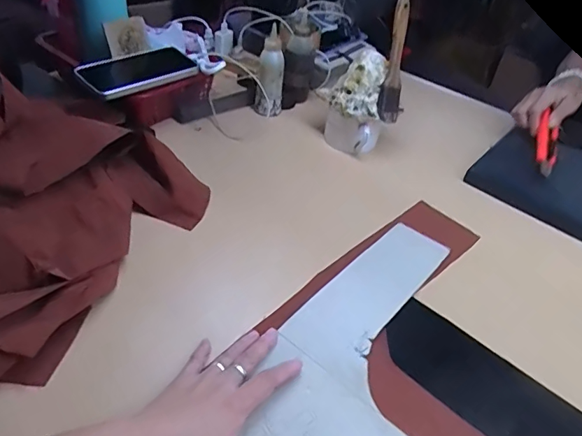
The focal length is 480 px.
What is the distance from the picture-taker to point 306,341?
467 mm

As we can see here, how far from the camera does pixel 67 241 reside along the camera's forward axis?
0.476 m

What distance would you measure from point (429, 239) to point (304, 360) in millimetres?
245

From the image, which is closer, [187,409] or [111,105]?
[187,409]

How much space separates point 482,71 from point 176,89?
5.741ft

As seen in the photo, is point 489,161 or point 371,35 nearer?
point 489,161

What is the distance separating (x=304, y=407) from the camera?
419mm

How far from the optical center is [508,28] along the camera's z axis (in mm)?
2128

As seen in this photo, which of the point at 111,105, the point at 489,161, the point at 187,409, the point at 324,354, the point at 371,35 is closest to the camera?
the point at 187,409

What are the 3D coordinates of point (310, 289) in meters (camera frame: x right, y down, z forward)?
(0.021, 0.078, 0.520)

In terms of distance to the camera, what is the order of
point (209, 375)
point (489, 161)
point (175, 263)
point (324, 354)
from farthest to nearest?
1. point (489, 161)
2. point (175, 263)
3. point (324, 354)
4. point (209, 375)

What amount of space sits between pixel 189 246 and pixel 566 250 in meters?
0.502

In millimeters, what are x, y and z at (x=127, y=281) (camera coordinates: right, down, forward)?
(-171, 67, 502)

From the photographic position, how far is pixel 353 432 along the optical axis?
409 mm

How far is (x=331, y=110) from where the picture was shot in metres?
0.708

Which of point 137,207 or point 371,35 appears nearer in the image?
point 137,207

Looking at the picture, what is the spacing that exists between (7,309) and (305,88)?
562 millimetres

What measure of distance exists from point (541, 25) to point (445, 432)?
2031 mm

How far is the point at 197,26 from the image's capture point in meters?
0.844

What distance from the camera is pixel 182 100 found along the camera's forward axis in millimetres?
716

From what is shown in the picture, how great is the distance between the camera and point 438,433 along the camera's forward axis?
416 millimetres

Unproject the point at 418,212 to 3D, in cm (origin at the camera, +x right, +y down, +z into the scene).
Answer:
(17.1, -0.7, 64.2)

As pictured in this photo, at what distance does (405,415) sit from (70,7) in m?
0.695
